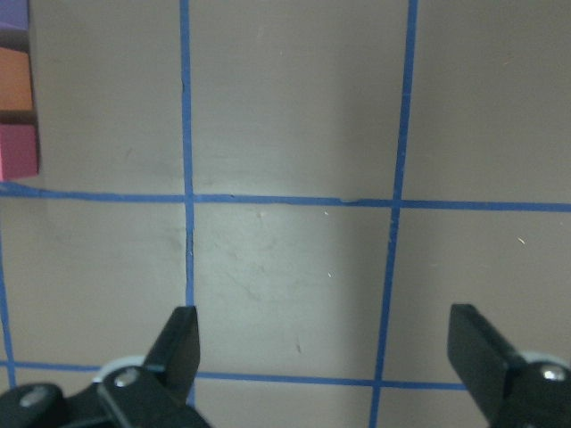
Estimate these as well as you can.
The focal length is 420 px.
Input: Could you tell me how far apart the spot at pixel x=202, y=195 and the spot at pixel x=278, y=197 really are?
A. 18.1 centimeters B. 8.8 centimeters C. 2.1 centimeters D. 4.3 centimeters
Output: B. 8.8 centimeters
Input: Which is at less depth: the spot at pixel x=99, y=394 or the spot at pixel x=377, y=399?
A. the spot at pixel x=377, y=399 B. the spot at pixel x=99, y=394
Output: B. the spot at pixel x=99, y=394
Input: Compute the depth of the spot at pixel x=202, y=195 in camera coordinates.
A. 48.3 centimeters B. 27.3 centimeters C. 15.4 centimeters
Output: A. 48.3 centimeters
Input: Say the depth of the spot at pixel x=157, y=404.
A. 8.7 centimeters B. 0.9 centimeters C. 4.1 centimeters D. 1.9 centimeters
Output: A. 8.7 centimeters
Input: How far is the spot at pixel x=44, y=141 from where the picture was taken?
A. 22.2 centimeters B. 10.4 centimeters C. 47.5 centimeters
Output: C. 47.5 centimeters
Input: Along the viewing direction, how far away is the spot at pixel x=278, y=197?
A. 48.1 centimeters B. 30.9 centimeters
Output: A. 48.1 centimeters
